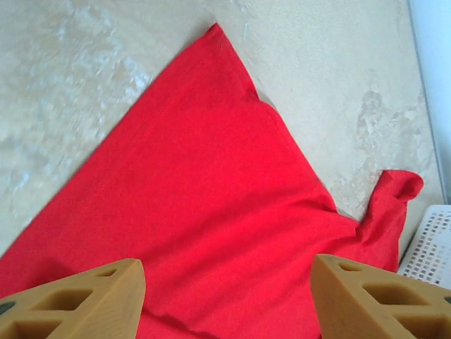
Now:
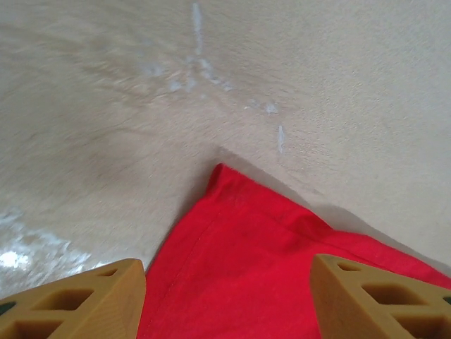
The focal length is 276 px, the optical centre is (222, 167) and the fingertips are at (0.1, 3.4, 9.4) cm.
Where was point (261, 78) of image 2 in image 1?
out of view
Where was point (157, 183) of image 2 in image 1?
[176, 19]
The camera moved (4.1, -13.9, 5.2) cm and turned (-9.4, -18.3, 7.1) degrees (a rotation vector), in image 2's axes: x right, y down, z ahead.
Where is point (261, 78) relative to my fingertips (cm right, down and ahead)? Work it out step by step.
In image 1: out of view, so can't triangulate
Depth by eye ≈ 12.4 cm
Right of the camera = (x − centre x) × depth / focal length = (261 − 222) × 12.4 / 276 = 1.8 cm
Down from the camera = (y − centre y) × depth / focal length = (78 − 167) × 12.4 / 276 = -4.0 cm
Offset = (right, down, depth) − fingertips = (1.8, -4.0, 12.4) − (0.1, 3.4, 9.4) = (1.7, -7.4, 3.0) cm
Is that point where the fingertips would close? no
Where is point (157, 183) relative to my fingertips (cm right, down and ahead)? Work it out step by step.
In image 1: (176, 19)
Lens distortion: small
Corrected for the turn = (176, 19) rotated by (9.4, 18.3, -7.1) degrees = (242, -41)
Shift in y = -41 − 183 = -224 px
Pixels from centre = -41 − 167 = -208 px
Depth = (focal length × move down − pixels from centre × move ahead) / shift = (276 × (-13.9) − (-208) × 5.2) / (-224) = (-3836.4 − (-1081.6)) / (-224) = -2754.8 / (-224) = 12.3 cm
Right of the camera = (x − centre x) × depth / focal length = (157 − 222) × 12.3 / 276 = -2.9 cm
Down from the camera = (y − centre y) × depth / focal length = (183 − 167) × 12.3 / 276 = 0.7 cm
Offset = (right, down, depth) − fingertips = (-2.9, 0.7, 12.3) − (0.1, 3.4, 9.4) = (-3.0, -2.7, 2.9) cm
Is that point where the fingertips would close? no
